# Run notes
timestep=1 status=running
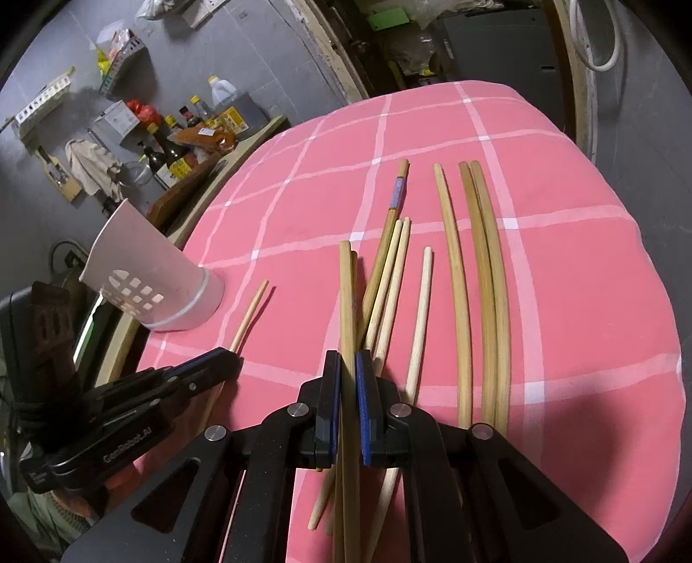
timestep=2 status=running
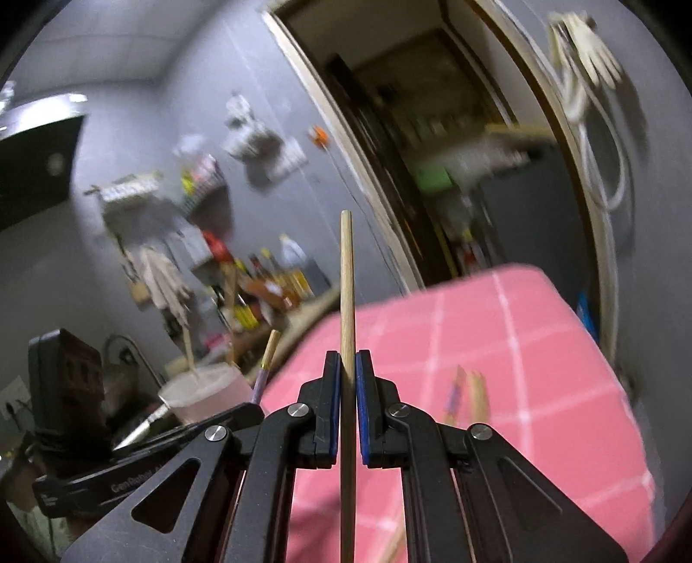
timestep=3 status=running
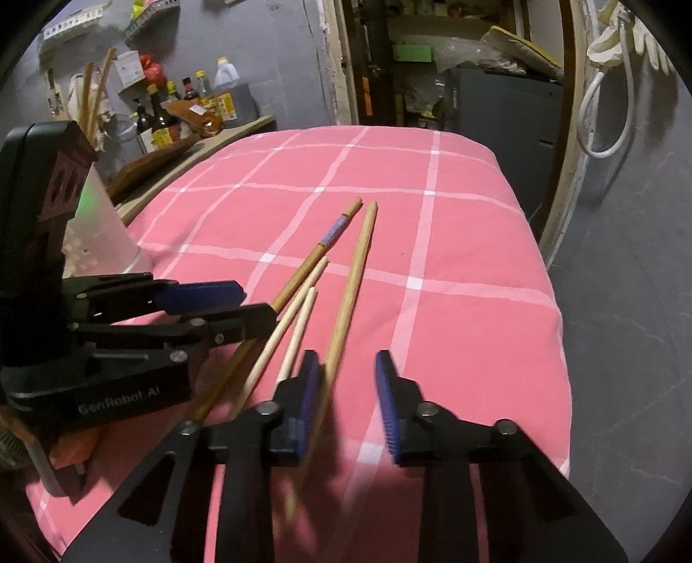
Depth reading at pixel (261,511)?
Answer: 4.2 cm
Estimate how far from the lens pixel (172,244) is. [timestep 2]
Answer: 95.9 cm
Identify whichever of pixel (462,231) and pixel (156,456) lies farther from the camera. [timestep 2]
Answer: Pixel (462,231)
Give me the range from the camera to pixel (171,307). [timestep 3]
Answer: 13.5 cm
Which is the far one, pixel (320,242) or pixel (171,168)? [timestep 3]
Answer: Pixel (171,168)
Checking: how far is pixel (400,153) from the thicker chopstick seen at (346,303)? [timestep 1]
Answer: 16.8 cm
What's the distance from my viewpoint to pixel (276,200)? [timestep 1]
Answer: 27.3 cm
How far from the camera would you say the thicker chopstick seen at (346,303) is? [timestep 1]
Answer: 14.2 cm
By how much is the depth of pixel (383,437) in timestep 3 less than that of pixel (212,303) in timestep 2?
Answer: 95.9 cm
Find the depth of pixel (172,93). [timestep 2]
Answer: 91.3 cm
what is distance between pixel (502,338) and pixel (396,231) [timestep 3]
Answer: 10.9 cm
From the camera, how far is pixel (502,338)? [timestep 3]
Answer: 12.6 cm
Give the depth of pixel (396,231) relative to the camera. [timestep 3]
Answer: 19.4 cm
